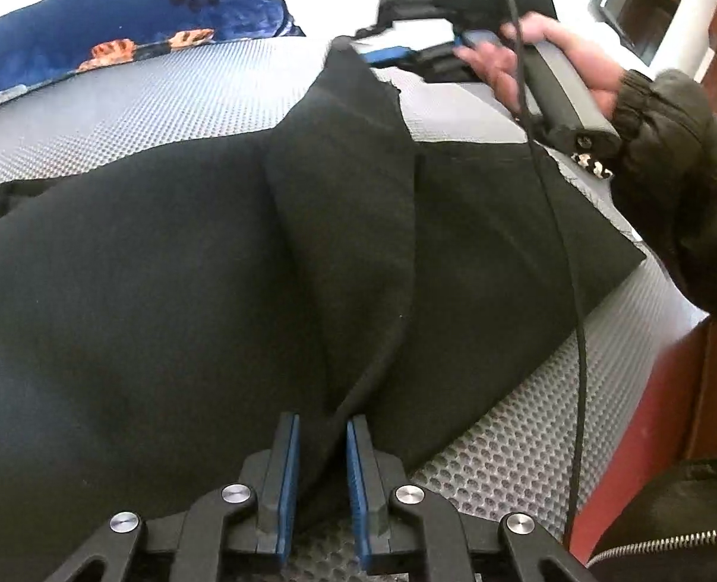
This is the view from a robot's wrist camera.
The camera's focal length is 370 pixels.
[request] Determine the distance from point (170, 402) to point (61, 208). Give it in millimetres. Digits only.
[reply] 125
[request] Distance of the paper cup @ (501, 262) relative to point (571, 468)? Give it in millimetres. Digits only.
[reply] No paper cup in view
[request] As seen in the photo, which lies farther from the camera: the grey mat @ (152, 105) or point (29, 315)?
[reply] grey mat @ (152, 105)
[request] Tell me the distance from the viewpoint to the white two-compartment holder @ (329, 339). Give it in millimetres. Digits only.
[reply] Not in this picture
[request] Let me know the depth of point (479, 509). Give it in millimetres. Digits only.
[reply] 121
